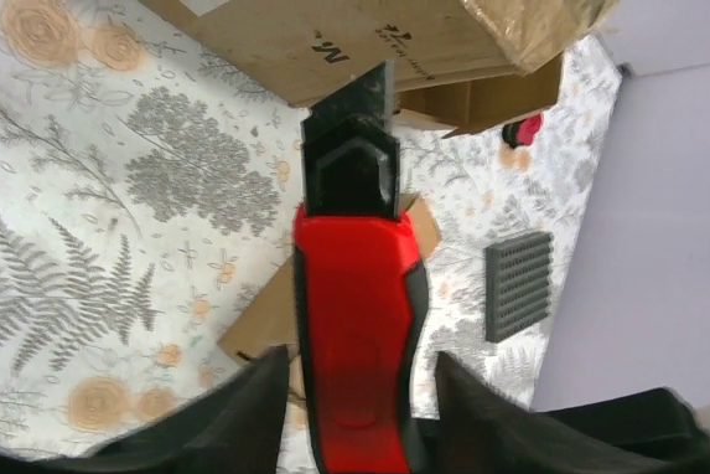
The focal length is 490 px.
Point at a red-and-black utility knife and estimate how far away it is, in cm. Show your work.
Position in the image: (359, 279)
Edges: (295, 277), (423, 266)
Span in pixels = √((423 - 295)² + (277 - 266)²) = 128 px
True span ≈ 2.9 cm
Distance from the camera = focal length · true span / span in pixels = 490 · 2.9 / 128 = 11.1 cm
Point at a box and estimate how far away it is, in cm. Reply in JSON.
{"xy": [264, 325], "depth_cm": 37.5}
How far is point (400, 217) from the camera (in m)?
0.104
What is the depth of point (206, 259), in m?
0.375
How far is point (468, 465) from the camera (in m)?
0.096
